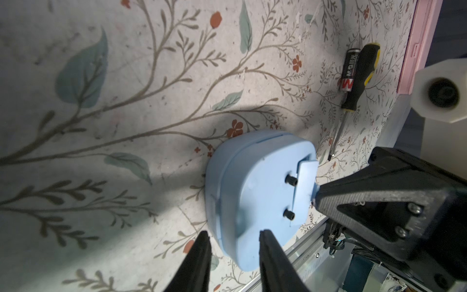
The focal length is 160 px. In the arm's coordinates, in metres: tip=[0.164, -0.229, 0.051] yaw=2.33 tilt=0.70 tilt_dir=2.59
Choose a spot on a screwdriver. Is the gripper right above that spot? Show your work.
Screwdriver: pixel (368, 56)
Where the gripper would land: (229, 234)
Offset right in the image ~ 0.228 m
Offset up in the image ~ 0.116 m
Image right, in the arm's axes = (cos(yaw), sin(yaw)) = (cos(2.33), sin(2.33)) = (-0.688, 0.725)
Image up, in the arm's axes = (-sin(yaw), cos(yaw)) = (-0.725, -0.688)
Move = offset right * image right + offset up * image up = 0.228 * (-0.688, 0.725) + 0.116 * (-0.725, -0.688) = (-0.241, 0.085) m
Target = tip + move = (0.164, -0.229) + (-0.241, 0.085) = (-0.077, -0.144) m
Distance to move = sqrt((-0.241)**2 + 0.085**2) = 0.256 m
Lined up (within 0.02 m)? 0.256 >= 0.02, so no
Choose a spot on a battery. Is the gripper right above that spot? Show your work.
Battery: pixel (347, 76)
Where the gripper would land: (229, 234)
Offset right in the image ~ 0.201 m
Offset up in the image ~ 0.093 m
Image right, in the arm's axes = (cos(yaw), sin(yaw)) = (cos(2.33), sin(2.33)) = (-0.688, 0.725)
Image up, in the arm's axes = (-sin(yaw), cos(yaw)) = (-0.725, -0.688)
Move = offset right * image right + offset up * image up = 0.201 * (-0.688, 0.725) + 0.093 * (-0.725, -0.688) = (-0.206, 0.082) m
Target = tip + move = (0.164, -0.229) + (-0.206, 0.082) = (-0.042, -0.147) m
Distance to move = sqrt((-0.206)**2 + 0.082**2) = 0.222 m
Lined up (within 0.02 m)? 0.222 >= 0.02, so no
